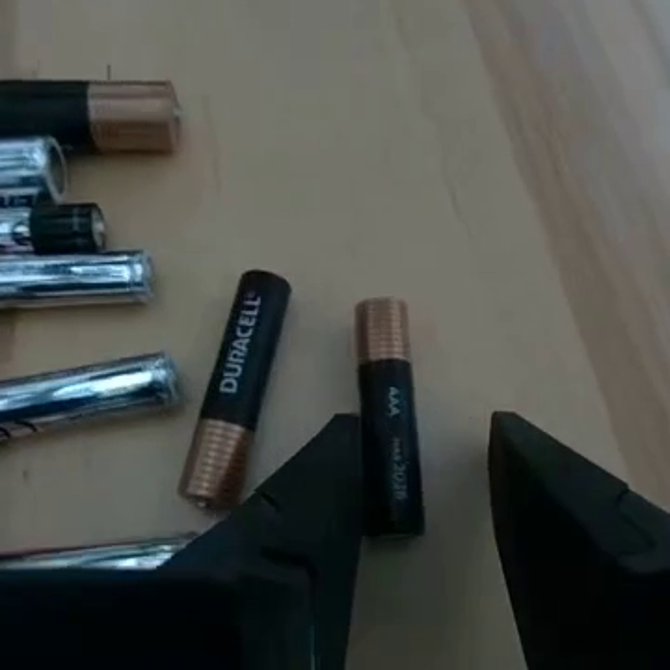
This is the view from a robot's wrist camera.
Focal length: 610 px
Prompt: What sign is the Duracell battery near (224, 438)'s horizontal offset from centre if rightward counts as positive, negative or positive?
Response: negative

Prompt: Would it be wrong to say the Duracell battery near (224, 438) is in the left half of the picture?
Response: no

